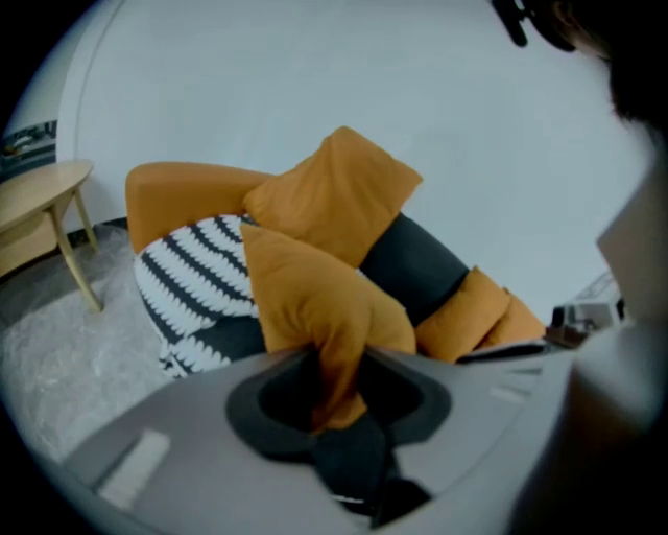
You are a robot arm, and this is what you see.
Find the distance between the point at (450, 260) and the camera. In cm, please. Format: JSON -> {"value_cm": 50.5}
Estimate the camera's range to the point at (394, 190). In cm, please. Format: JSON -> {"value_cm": 42.7}
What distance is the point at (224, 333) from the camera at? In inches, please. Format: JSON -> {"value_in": 8.4}
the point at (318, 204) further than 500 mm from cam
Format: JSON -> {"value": false}
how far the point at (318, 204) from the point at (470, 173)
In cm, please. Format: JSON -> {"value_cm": 56.9}
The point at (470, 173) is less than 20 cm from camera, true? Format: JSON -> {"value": false}
